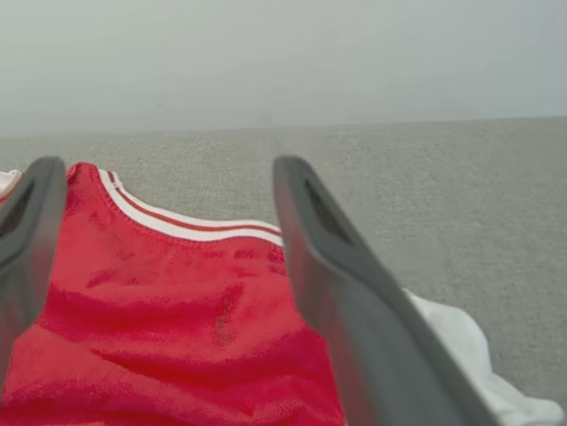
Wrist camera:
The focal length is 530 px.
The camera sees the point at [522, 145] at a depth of 42.6 cm.
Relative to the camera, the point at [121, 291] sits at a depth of 26.5 cm.
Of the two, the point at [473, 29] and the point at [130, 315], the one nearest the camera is the point at [130, 315].
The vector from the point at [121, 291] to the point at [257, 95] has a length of 42.3 cm.
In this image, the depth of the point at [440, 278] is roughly 30.9 cm.
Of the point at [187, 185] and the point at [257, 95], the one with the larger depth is the point at [257, 95].
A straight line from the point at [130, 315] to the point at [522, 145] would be 31.7 cm long.
